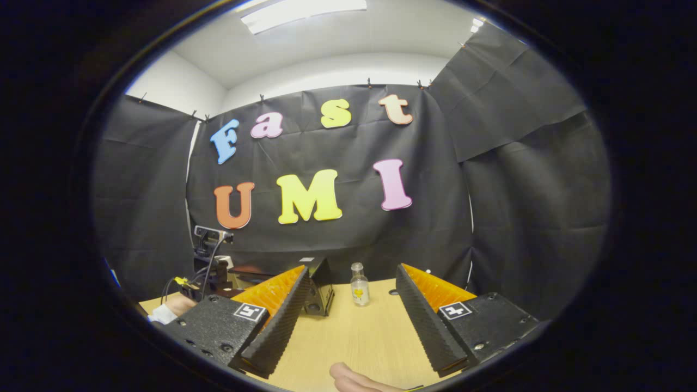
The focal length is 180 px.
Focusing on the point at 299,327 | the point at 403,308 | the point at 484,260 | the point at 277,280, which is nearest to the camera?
the point at 277,280

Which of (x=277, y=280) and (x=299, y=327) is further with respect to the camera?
(x=299, y=327)

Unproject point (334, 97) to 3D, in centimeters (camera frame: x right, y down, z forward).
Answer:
(-10.9, -83.8, 105.7)

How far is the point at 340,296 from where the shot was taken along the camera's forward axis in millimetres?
609

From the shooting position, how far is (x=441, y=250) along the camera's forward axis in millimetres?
847

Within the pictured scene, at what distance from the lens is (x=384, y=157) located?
0.974 meters

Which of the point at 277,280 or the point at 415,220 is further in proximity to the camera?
the point at 415,220

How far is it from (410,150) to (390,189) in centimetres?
29.8

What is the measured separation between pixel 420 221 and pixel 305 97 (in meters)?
1.234

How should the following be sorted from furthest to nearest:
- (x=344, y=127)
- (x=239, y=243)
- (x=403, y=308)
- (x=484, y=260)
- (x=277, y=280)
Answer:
(x=344, y=127) → (x=239, y=243) → (x=484, y=260) → (x=403, y=308) → (x=277, y=280)

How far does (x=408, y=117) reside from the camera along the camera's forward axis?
998 mm

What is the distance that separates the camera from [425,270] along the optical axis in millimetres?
845

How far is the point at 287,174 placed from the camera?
0.967 meters

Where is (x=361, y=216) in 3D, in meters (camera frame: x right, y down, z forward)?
(0.064, 0.099, 0.918)

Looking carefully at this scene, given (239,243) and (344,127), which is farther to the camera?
(344,127)

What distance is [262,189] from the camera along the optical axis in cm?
94.0

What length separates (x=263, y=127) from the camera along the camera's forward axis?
3.283 ft

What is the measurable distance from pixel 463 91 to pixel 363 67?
1144mm

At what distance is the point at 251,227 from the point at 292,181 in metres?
0.394

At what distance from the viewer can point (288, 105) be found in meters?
1.049

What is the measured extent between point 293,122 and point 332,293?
3.739 feet

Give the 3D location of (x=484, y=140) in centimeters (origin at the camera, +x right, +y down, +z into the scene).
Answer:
(68.4, -34.1, 64.6)

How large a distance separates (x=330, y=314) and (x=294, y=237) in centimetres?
52.5
